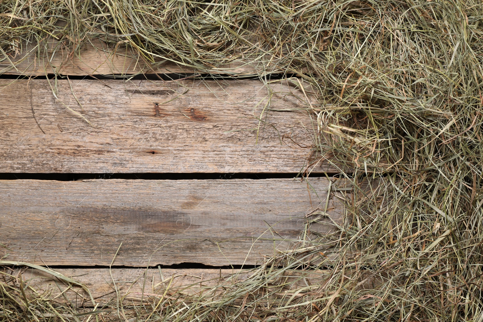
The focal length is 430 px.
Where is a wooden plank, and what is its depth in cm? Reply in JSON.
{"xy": [146, 283], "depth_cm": 49.4}
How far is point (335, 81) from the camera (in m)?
0.496
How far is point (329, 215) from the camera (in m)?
0.499
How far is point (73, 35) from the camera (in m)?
0.498
